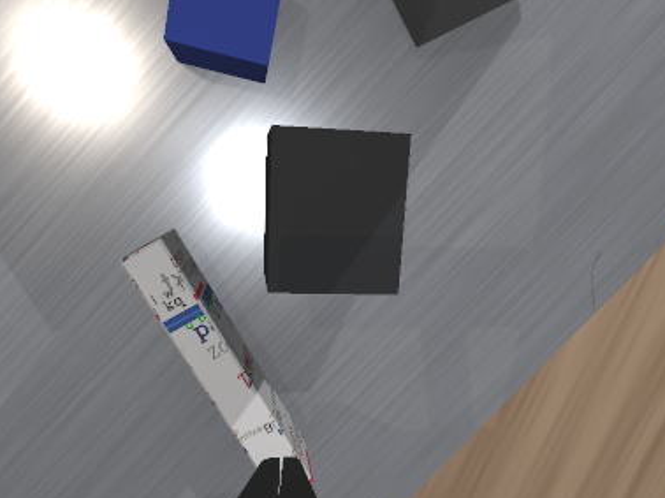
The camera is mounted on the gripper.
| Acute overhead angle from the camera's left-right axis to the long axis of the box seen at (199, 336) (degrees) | 62 |
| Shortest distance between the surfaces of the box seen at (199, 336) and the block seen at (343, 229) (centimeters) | 1.8 |
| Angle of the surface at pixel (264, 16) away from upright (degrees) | 90 |
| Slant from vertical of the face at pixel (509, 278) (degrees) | 90 |
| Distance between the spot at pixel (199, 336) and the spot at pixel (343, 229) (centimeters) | 4.9 |
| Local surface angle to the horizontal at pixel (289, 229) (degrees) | 0 |
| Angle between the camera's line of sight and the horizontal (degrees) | 78 |
